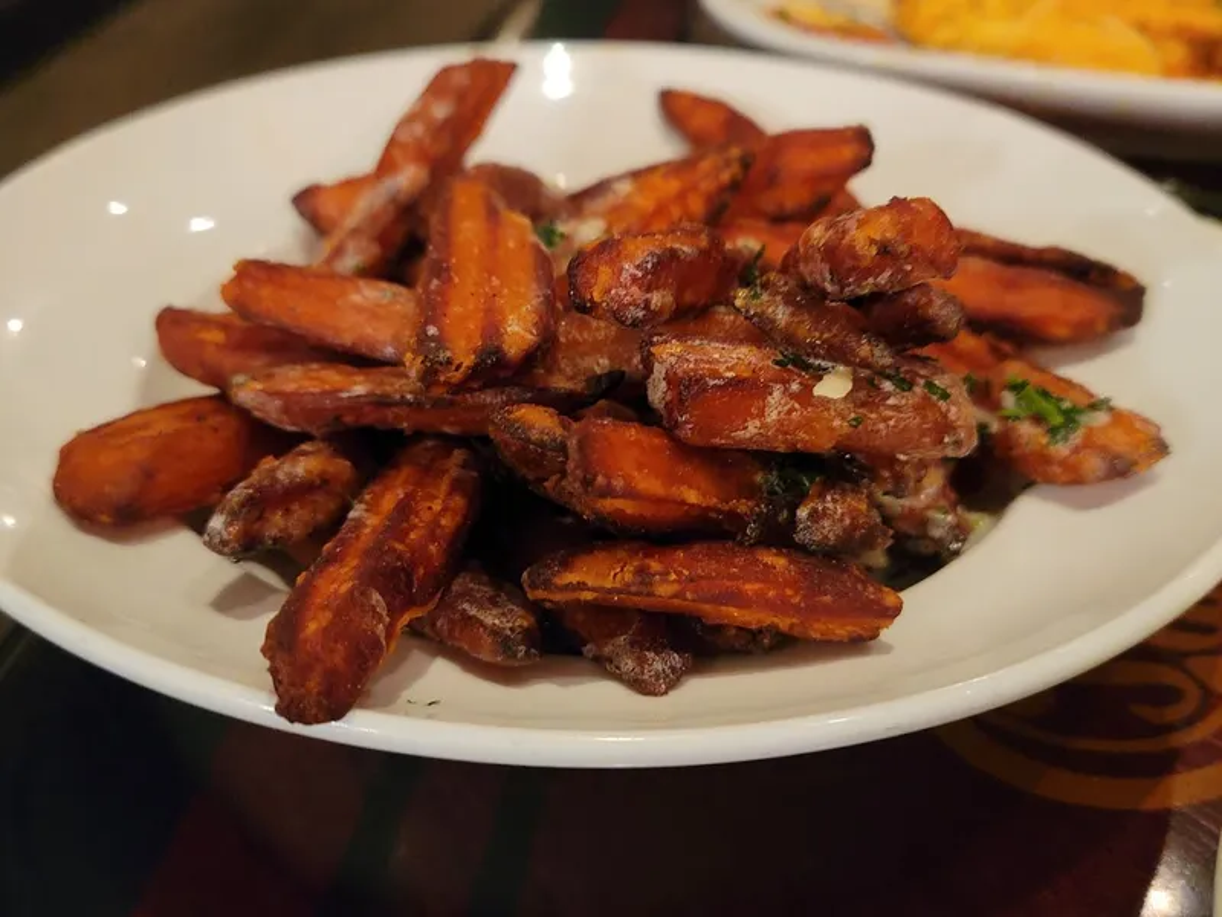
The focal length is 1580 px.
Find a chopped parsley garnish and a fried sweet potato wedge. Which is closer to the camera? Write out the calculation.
Chopped parsley garnish: at (1048, 410), depth ≈ 34.6 cm
Fried sweet potato wedge: at (721, 587), depth ≈ 30.4 cm
Compare the depths: 30.4 < 34.6
Closer to the camera: fried sweet potato wedge
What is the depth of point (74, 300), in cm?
40.1
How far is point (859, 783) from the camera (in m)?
0.34
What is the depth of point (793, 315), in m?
0.32
